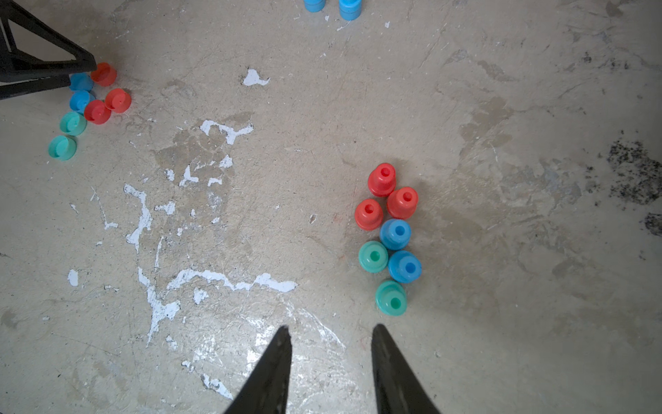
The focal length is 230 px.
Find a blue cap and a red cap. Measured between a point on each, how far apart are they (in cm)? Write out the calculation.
Blue cap: at (405, 270), depth ≈ 17.9 cm
Red cap: at (369, 214), depth ≈ 18.9 cm
Gap across the image ≈ 4.8 cm
Depth gap = 18.9 − 17.9 = 1.0 cm
Straight-line distance = √(gap across the image² + depth gap²) = √(4.8² + 1.0²) = 4.9 cm
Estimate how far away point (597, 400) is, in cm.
18.1
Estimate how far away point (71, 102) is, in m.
0.277
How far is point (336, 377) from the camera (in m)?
0.200
